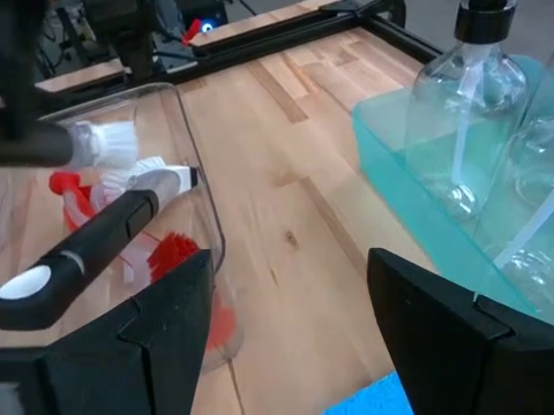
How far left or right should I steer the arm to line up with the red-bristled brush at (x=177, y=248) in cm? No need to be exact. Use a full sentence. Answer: The side offset from the fingertips to the red-bristled brush at (x=177, y=248) works out to 7 cm to the left.
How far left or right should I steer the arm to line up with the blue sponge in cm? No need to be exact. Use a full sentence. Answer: The side offset from the fingertips to the blue sponge works out to 6 cm to the right.
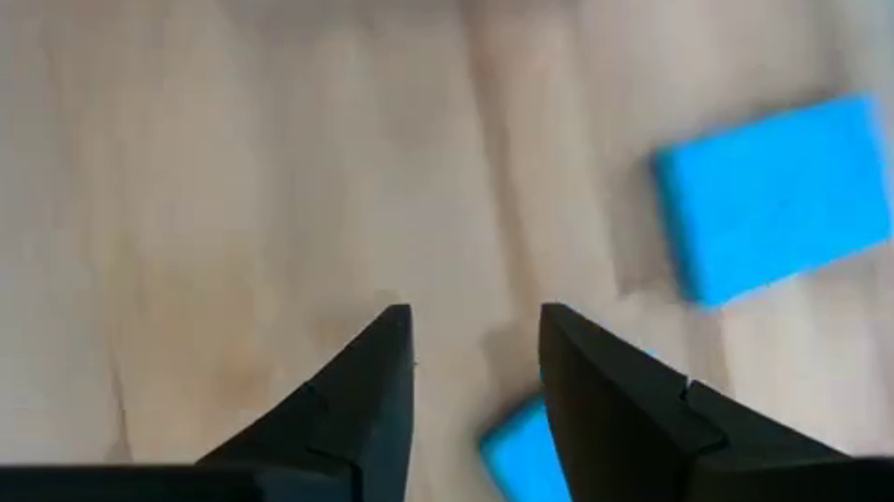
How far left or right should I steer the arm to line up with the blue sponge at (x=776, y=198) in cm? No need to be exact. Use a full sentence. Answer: The side offset from the fingertips to the blue sponge at (x=776, y=198) works out to 12 cm to the right.
